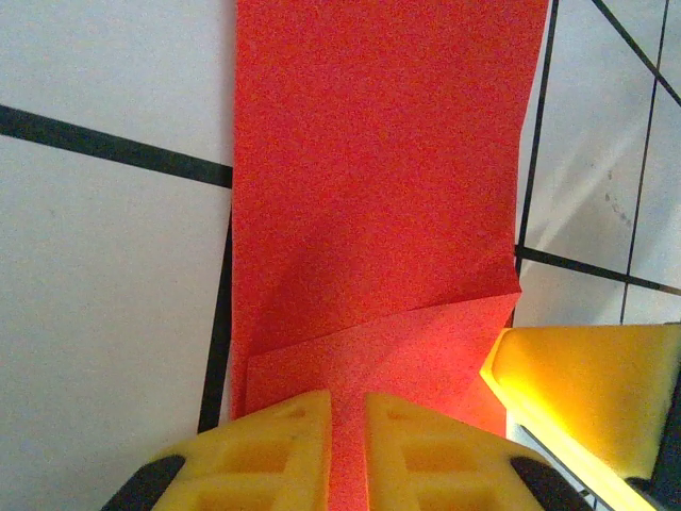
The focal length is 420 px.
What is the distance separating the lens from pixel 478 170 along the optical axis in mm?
120

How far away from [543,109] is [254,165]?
111mm

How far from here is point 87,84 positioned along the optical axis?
2.48 inches

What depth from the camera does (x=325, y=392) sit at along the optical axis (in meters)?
0.09

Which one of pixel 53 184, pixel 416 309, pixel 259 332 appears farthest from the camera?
pixel 416 309

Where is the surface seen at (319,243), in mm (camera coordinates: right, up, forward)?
(-4, 3, 88)

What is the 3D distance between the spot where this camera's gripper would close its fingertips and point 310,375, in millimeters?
13

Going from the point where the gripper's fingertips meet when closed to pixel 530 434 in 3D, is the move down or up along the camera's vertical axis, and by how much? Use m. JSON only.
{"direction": "down", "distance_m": 0.025}

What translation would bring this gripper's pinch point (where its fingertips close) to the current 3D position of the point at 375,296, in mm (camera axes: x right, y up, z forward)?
(7, 25, 5)

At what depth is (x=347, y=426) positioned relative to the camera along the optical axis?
0.10m

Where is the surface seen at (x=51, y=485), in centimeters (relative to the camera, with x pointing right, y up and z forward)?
(-4.4, -3.5, 6.5)

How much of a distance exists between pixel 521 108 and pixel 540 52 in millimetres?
23

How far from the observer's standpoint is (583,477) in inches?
4.83

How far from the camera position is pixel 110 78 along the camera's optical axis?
0.07 meters

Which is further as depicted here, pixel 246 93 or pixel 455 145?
pixel 455 145

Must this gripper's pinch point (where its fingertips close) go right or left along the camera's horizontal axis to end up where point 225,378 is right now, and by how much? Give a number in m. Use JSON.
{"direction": "left", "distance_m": 0.023}

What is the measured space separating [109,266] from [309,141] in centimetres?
4.3

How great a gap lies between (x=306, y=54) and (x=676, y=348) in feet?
0.32

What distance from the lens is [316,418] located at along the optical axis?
0.08m

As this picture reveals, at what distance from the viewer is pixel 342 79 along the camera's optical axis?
88mm

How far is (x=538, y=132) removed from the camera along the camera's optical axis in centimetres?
14.1

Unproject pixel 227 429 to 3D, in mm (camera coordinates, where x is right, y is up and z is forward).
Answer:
(-19, -30, 72)

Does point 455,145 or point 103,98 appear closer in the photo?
point 103,98

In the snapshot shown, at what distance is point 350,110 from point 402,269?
40mm

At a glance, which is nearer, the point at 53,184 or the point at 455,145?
the point at 53,184

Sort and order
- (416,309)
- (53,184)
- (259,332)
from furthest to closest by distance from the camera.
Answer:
1. (416,309)
2. (259,332)
3. (53,184)
